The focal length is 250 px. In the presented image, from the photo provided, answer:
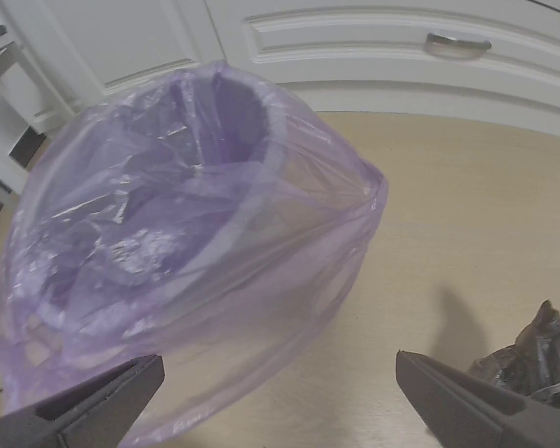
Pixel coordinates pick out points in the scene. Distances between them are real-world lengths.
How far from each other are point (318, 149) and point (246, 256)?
0.077 m

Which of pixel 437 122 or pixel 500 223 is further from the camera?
pixel 437 122

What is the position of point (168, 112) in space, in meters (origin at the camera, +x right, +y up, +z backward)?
(-0.107, 0.108, -0.221)

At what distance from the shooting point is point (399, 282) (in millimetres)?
312

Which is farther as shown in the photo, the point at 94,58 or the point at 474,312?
the point at 94,58

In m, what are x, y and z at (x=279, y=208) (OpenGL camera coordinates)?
(0.000, 0.007, -0.118)

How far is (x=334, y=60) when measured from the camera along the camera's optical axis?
0.389 meters

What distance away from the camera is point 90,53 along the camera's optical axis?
1.332 ft

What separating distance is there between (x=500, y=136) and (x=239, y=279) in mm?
576

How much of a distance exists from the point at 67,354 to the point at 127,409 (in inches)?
2.92

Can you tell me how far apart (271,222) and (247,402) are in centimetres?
27.6

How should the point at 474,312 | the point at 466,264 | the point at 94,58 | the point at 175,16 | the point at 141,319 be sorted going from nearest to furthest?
the point at 141,319 → the point at 474,312 → the point at 466,264 → the point at 175,16 → the point at 94,58

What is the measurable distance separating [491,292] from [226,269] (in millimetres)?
362

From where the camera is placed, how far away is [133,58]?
424 mm

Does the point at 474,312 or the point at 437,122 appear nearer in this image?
the point at 474,312

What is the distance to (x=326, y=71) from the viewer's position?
0.411 metres

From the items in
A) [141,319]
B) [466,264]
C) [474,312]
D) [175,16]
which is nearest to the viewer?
[141,319]

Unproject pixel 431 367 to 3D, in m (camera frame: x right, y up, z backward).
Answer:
(0.053, -0.049, -0.072)

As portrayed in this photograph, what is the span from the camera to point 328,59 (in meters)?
0.391

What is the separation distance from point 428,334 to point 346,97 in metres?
0.426

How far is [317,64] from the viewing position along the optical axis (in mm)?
402

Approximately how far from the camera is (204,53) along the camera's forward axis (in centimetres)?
41.0

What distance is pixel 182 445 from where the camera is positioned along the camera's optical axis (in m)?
0.251
